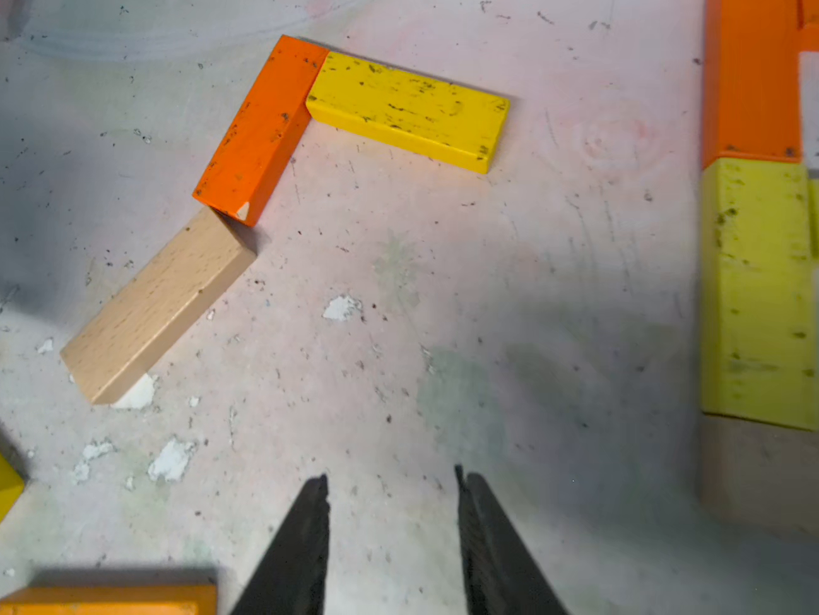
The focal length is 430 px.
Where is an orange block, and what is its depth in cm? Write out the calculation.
Pixel: (257, 145)
Edges: (222, 212), (310, 43)
Size in the image = √((310 − 222)² + (212 − 43)²) = 191 px
True size ≈ 8.8 cm
Distance from the camera = focal length × true size ÷ size in the image = 430 × 8.8 ÷ 191 = 19.8 cm
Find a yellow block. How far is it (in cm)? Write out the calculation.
Pixel: (438, 119)
Edges: (315, 82), (498, 137)
Size in the image = √((498 − 315)² + (137 − 82)²) = 191 px
True size ≈ 8.9 cm
Distance from the camera = focal length × true size ÷ size in the image = 430 × 8.9 ÷ 191 = 20.0 cm
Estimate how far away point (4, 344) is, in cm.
21.2
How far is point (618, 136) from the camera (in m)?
0.188
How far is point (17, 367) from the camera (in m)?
0.208
